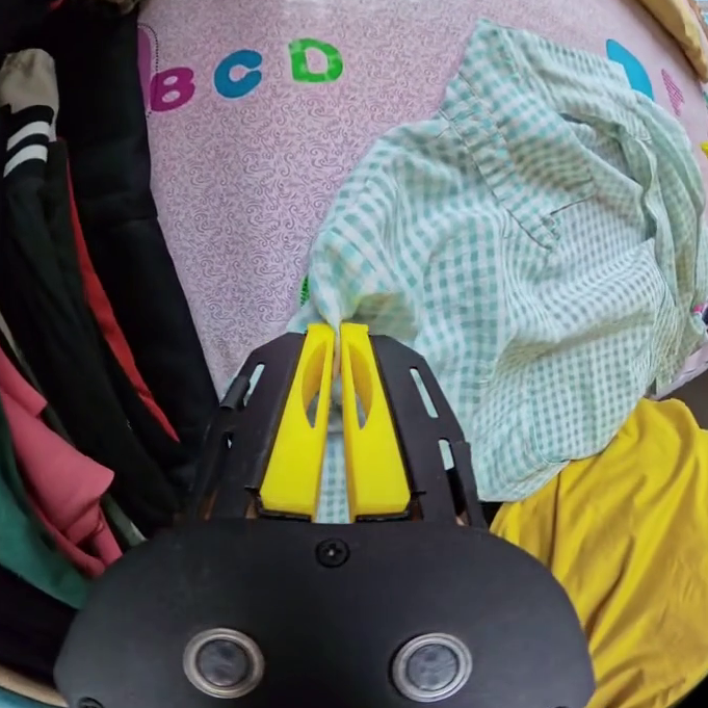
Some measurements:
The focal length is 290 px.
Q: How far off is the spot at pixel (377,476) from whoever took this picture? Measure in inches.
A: approximately 2.8 in
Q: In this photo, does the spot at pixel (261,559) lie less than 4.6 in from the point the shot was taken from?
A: yes
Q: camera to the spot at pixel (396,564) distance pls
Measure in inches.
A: approximately 1.9 in
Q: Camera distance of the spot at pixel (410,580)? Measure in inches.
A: approximately 1.8 in
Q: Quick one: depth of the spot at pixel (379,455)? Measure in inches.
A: approximately 3.0 in
